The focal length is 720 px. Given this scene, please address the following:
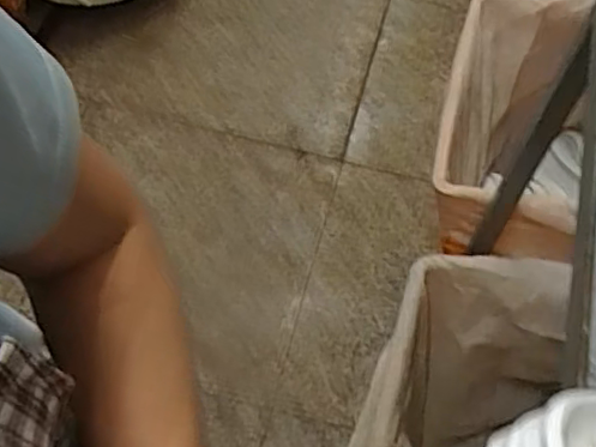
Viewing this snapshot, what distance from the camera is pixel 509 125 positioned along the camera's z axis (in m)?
1.36

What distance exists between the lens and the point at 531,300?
0.94m

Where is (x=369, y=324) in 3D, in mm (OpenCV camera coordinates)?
(154, 212, 1503)

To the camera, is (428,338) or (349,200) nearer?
(428,338)

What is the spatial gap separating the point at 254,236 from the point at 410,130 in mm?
493

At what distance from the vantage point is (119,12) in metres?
1.97

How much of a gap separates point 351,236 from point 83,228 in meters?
1.28

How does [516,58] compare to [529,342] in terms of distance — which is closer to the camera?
[529,342]

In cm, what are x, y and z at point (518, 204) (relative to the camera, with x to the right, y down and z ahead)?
(32.4, -2.8, 102.3)

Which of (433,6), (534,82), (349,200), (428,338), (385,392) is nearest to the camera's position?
(385,392)

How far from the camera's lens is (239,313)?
1.53 metres

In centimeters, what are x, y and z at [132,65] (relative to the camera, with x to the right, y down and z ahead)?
(-42.2, -40.9, 191.0)

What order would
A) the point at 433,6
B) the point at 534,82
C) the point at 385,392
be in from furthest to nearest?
1. the point at 433,6
2. the point at 534,82
3. the point at 385,392

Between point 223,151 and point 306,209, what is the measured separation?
26.2 centimetres

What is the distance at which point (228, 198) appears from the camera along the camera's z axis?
5.554 ft

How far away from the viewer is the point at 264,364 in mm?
1479

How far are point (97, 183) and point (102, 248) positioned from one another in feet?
0.11

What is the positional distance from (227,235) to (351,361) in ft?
1.34

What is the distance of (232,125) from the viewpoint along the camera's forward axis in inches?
71.30

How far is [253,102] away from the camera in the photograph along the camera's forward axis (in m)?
1.87

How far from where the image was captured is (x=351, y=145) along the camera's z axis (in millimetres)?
1773

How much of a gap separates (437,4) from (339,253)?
891 mm

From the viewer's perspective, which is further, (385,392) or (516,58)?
(516,58)
